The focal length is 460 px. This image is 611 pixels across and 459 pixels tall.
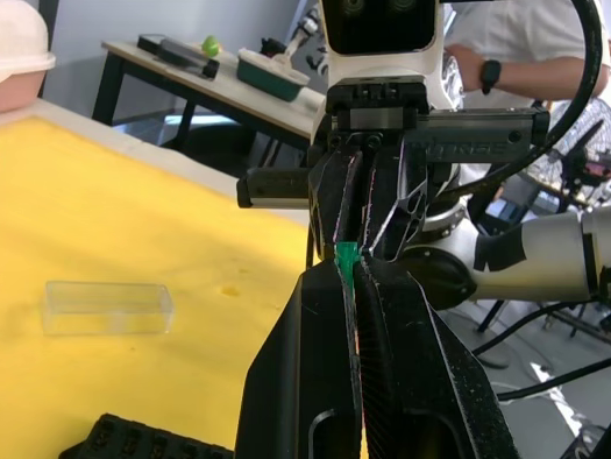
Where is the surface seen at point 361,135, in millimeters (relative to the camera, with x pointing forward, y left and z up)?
(164, -20, 34)

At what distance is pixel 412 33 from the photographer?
0.521 ft

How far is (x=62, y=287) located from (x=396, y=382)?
329 mm

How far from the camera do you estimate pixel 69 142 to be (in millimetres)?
619

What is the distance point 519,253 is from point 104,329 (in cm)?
29.8

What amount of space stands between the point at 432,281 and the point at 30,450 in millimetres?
244

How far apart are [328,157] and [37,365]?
249 millimetres

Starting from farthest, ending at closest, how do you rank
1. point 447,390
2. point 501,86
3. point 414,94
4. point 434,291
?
1. point 501,86
2. point 434,291
3. point 414,94
4. point 447,390

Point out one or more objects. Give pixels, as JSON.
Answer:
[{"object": "clear cover", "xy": [106, 309]}]

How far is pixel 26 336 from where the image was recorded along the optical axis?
0.305 m

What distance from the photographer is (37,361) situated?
0.291 m

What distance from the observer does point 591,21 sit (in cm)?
14.9

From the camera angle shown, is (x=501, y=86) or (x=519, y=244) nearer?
(x=519, y=244)

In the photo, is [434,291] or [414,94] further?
[434,291]

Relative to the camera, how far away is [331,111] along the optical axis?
0.552ft

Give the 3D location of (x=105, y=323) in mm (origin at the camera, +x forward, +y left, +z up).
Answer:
(335, 148, -69)

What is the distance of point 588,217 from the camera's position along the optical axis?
31.8 cm

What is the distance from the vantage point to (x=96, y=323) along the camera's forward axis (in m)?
0.332
